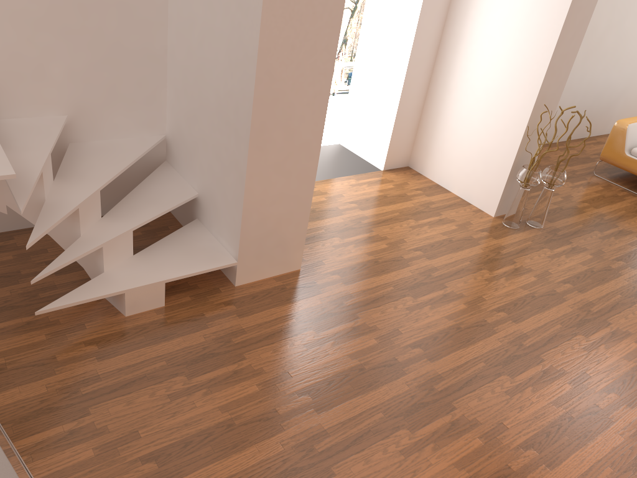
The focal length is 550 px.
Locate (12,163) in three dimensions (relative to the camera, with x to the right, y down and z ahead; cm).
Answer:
(-155, -38, 280)

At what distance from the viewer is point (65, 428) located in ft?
7.89

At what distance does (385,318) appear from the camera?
343 cm

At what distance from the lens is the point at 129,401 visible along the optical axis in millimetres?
2579

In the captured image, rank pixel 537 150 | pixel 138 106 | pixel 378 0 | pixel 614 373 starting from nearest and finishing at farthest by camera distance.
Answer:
pixel 614 373, pixel 138 106, pixel 537 150, pixel 378 0

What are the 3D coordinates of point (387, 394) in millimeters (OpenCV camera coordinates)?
(358, 809, 2877)

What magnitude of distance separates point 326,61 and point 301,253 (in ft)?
4.14

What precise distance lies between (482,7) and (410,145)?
142 cm

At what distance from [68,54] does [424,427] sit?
2908 millimetres

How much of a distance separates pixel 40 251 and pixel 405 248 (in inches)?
99.4

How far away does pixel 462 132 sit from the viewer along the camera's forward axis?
5.03m

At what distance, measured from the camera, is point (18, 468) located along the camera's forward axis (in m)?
1.42

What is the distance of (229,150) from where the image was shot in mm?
3183

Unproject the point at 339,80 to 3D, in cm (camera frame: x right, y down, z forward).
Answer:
(29, -211, 734)

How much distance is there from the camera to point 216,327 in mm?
3116

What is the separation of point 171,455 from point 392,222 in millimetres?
2717

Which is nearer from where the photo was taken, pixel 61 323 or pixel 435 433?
pixel 435 433

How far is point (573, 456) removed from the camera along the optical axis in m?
2.71

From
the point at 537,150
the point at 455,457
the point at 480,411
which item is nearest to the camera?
the point at 455,457

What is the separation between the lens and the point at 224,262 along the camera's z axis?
334 centimetres

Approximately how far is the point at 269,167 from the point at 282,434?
144 centimetres

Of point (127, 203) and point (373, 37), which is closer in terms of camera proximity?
point (127, 203)

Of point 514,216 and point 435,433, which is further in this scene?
point 514,216
